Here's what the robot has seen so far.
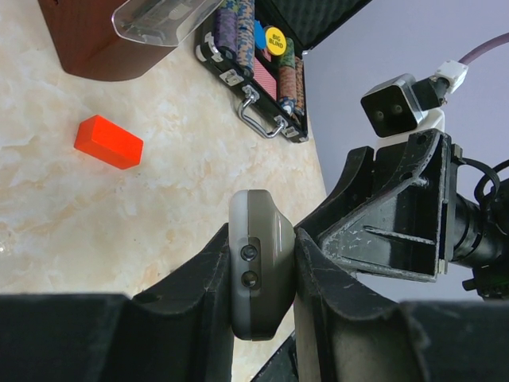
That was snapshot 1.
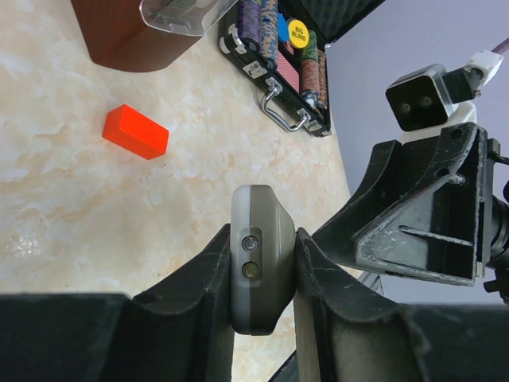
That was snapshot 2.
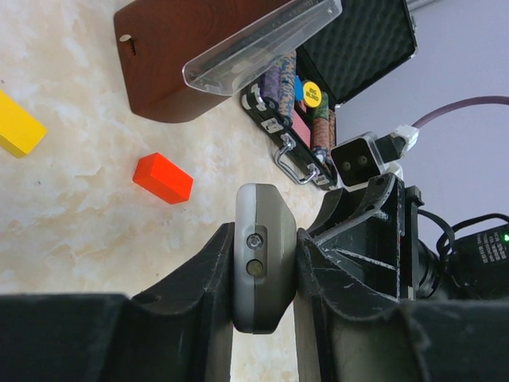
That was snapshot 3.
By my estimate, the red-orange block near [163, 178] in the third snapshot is 12.4 inches from the camera.
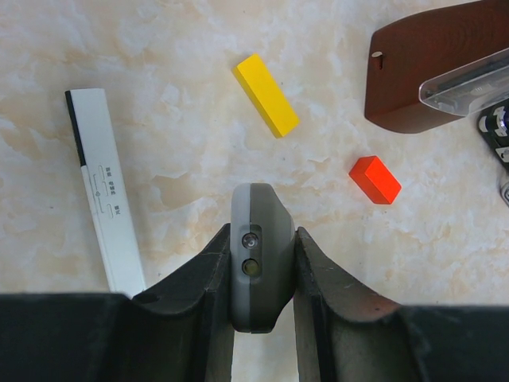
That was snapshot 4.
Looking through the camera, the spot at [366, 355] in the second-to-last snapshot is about 1.8 inches away.
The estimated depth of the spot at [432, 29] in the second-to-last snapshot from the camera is 30.4 inches.
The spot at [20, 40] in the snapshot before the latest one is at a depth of 10.1 inches.
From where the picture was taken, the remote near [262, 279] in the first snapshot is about 4.1 inches away.
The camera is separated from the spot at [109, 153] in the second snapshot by 11.8 inches.
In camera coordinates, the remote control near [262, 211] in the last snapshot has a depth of 4.4 inches.
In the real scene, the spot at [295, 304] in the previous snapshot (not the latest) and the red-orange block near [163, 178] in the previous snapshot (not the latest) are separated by 9.0 inches, point to point.
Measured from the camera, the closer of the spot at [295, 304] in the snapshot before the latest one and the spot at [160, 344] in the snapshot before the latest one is the spot at [160, 344] in the snapshot before the latest one.
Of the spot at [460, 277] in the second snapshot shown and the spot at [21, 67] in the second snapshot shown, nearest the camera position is the spot at [460, 277] in the second snapshot shown.
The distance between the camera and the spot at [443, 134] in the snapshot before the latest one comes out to 29.7 inches.
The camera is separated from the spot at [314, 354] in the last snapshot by 2.9 inches.
